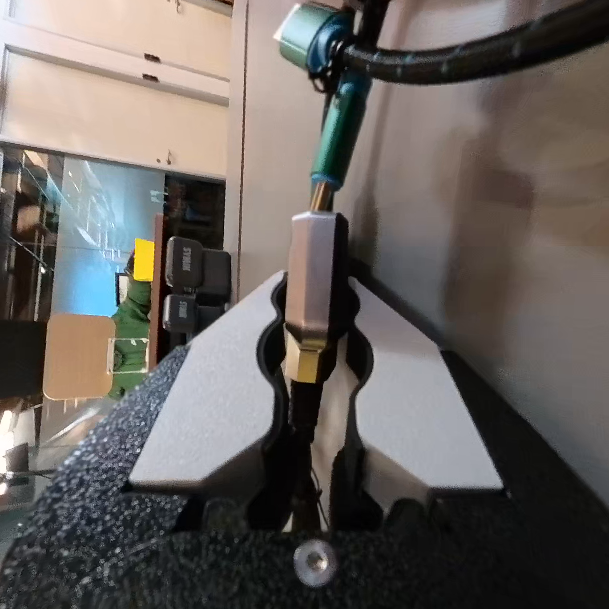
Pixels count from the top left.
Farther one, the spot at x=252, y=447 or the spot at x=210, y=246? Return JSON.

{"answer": "spot at x=210, y=246"}

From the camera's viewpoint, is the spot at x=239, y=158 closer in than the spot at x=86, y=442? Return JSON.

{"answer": false}

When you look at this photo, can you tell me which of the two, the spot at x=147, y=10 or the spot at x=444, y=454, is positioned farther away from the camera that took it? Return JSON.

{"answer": "spot at x=147, y=10"}

